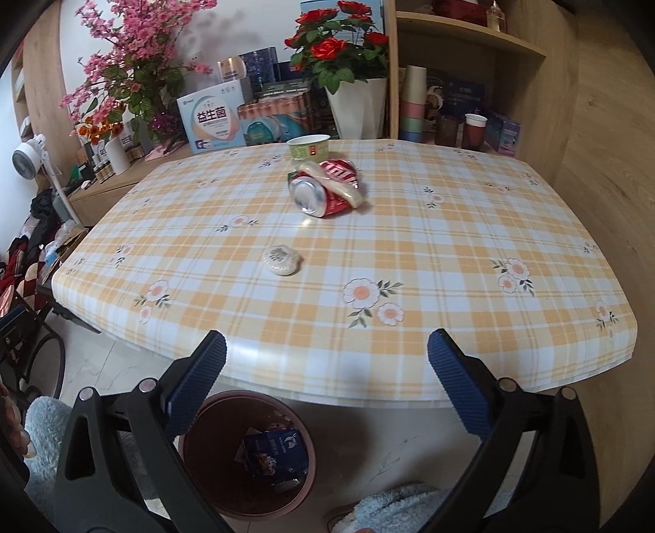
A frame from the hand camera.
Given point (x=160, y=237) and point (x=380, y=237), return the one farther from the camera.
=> Point (x=160, y=237)
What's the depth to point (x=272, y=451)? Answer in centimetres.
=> 46.8 centimetres
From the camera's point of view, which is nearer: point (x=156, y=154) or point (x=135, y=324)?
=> Point (x=135, y=324)
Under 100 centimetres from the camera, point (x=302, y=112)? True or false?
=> True
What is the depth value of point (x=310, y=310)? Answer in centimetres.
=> 25.3 centimetres
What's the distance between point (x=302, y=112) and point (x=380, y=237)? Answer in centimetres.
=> 48.8 centimetres
